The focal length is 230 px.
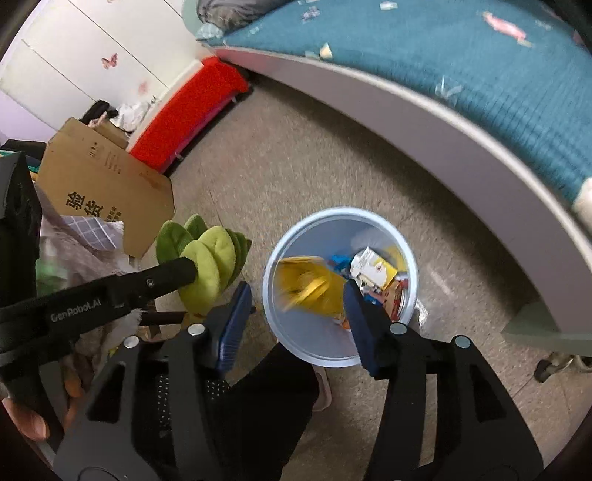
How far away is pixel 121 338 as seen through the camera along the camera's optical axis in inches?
10.04

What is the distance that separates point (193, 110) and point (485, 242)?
4.834 ft

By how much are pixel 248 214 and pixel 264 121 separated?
50.9 centimetres

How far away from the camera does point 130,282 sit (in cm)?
8.8

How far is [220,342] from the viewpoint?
0.07 meters

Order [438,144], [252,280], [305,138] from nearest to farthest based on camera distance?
1. [438,144]
2. [252,280]
3. [305,138]

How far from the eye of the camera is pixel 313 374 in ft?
1.48

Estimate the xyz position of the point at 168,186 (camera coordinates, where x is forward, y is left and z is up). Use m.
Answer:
(1.239, 0.794, 0.260)

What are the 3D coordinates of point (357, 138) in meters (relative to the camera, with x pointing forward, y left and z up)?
(0.729, -0.208, 0.310)

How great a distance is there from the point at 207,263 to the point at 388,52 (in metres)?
0.32

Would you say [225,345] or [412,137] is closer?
[225,345]

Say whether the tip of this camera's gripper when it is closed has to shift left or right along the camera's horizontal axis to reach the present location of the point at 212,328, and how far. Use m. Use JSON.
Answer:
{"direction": "left", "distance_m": 0.036}

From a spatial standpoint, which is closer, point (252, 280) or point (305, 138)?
point (252, 280)

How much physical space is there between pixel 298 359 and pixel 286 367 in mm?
50

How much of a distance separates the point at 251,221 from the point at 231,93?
2.905ft

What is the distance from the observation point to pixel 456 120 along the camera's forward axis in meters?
0.17

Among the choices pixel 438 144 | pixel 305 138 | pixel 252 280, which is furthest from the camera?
pixel 305 138

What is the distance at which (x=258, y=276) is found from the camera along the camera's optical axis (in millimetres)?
723

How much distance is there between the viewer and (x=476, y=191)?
8.54 inches

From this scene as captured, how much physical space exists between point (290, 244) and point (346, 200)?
0.33 m

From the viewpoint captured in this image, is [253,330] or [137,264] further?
[137,264]

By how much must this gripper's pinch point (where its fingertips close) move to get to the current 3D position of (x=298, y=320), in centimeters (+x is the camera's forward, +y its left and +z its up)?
(28.7, -0.2, -14.1)

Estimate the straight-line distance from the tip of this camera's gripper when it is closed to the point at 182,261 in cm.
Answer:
7.8

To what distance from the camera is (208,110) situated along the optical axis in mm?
1168

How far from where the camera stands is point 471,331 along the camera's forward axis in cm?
38.1

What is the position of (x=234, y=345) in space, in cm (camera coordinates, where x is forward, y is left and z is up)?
(8.4, 2.6, -4.9)

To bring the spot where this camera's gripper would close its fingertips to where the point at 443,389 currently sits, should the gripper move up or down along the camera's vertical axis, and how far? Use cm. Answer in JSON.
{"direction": "down", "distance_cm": 2.1}
